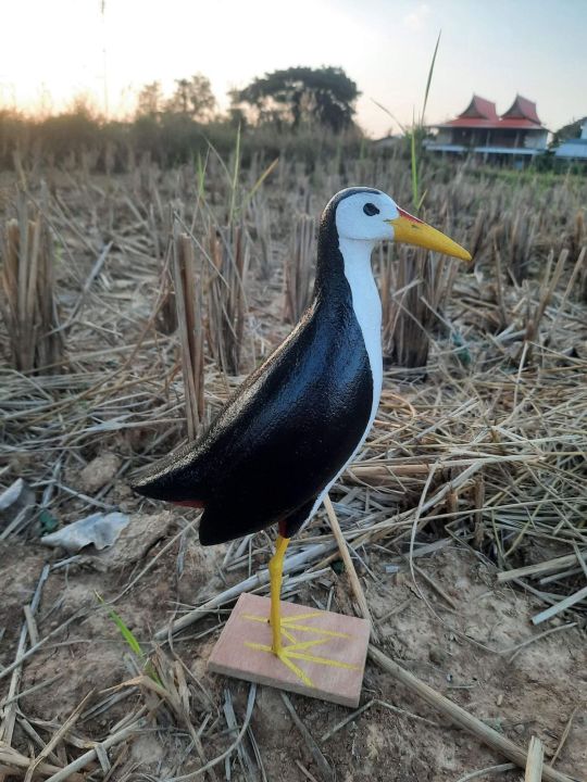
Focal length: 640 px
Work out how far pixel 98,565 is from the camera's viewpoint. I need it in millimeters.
472 mm
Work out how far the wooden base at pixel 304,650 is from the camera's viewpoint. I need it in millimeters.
406 mm
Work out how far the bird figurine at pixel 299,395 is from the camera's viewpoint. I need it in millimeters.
328 mm
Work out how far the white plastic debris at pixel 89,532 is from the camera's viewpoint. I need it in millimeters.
490 mm
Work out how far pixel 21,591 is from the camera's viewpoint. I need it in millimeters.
448 mm
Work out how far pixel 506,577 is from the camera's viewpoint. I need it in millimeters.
463 mm
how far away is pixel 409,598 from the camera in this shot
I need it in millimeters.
454 mm
